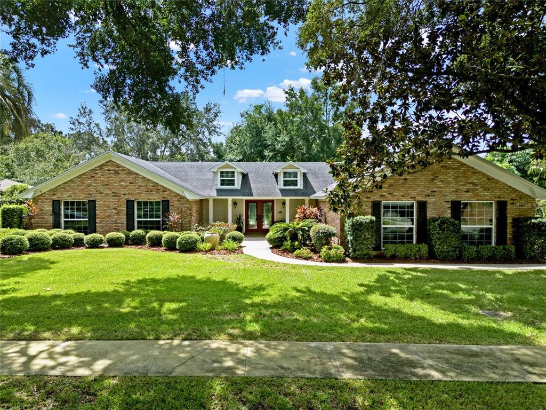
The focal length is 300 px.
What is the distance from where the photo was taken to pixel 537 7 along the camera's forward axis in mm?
4656

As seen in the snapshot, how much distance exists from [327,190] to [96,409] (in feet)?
20.5

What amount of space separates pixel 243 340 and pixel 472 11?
677cm

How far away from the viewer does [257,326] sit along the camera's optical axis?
5391 mm

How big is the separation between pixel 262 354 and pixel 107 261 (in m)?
9.01

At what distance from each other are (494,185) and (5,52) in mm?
16374

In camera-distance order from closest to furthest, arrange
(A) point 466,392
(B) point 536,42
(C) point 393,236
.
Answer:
(A) point 466,392, (B) point 536,42, (C) point 393,236

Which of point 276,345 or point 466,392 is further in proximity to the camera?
point 276,345

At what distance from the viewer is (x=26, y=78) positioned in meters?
8.98

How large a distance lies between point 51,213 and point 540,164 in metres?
28.0

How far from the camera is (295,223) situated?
50.7 feet

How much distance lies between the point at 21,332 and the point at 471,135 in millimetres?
9277

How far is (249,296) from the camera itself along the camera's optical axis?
23.9 ft

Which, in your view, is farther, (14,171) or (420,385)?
(14,171)

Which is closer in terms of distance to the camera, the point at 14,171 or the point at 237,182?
the point at 237,182

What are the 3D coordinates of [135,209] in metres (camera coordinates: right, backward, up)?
(-7.55, -16.56, -0.22)

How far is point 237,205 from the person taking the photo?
2142 centimetres

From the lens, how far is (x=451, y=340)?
4906mm

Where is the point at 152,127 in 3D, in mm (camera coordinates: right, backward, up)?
(-3228, -8047, 2073)

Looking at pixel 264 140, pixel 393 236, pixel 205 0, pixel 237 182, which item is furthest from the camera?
pixel 264 140

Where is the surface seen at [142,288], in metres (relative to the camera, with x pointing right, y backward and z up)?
(-3.40, -7.85, -2.17)

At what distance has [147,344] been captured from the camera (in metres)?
4.66

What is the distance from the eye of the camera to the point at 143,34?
6332 millimetres
